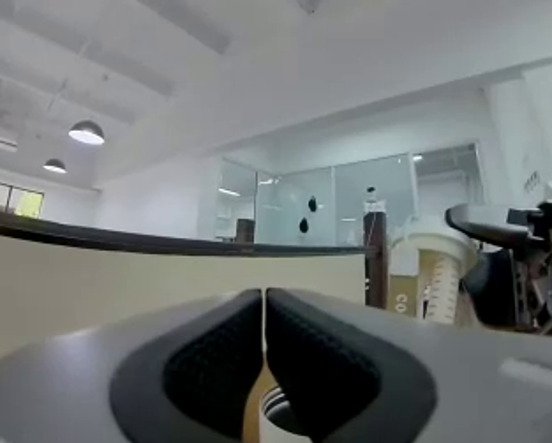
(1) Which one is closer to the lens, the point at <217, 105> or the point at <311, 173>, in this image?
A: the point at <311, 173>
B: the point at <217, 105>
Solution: B
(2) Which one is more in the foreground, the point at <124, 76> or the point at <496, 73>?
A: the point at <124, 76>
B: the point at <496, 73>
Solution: B
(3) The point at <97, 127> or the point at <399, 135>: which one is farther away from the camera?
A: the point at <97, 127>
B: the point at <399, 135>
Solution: B
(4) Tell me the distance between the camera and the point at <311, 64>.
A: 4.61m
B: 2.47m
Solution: B
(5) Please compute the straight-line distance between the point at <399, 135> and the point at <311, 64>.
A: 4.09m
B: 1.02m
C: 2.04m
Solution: C
